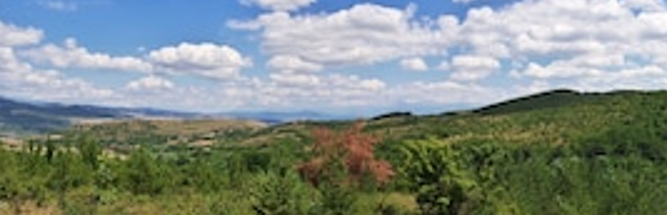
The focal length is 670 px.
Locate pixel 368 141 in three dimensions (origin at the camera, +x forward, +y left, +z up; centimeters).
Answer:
(2839, -162, -143)

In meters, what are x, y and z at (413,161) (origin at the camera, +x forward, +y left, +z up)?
(19.69, -2.45, -1.59)

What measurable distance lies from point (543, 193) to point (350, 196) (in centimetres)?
1342

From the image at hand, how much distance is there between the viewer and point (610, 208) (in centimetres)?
3215

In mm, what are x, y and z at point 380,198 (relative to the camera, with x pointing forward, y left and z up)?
(22946, -1739, -3132)

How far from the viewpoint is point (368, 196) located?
75.7ft

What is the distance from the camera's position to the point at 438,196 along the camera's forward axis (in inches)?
748

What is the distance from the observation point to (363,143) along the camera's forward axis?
92.0 ft

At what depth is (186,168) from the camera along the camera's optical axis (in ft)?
95.2

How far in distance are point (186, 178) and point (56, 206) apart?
702 centimetres

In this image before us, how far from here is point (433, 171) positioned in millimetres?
19023

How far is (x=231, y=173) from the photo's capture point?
3098 cm

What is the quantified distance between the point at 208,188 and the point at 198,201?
4836 mm

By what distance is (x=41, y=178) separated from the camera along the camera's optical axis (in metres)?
23.0

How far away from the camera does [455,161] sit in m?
19.4
